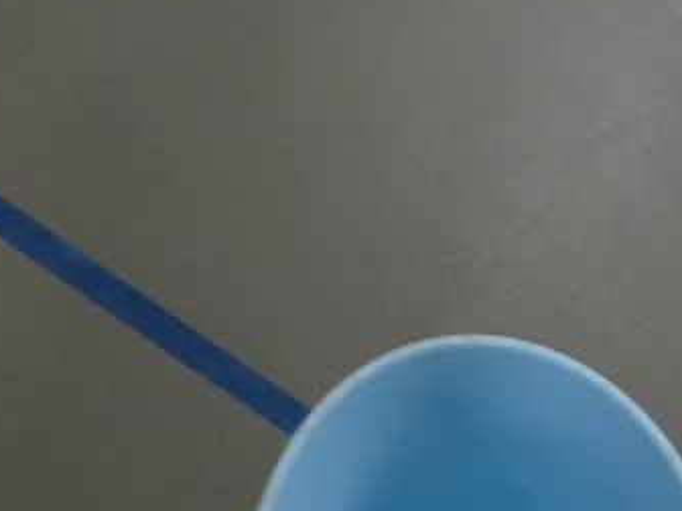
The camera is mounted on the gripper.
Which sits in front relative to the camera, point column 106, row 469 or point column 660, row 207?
Point column 106, row 469.

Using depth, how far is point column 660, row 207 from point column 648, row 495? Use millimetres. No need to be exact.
196 millimetres.

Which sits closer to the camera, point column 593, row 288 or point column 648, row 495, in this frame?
Point column 648, row 495.

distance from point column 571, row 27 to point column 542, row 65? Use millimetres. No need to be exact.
20 millimetres.

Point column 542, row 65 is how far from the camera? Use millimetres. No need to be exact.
327 millimetres.

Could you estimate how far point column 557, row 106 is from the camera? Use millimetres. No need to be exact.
326 millimetres.

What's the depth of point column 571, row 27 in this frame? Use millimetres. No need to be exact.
333 millimetres.

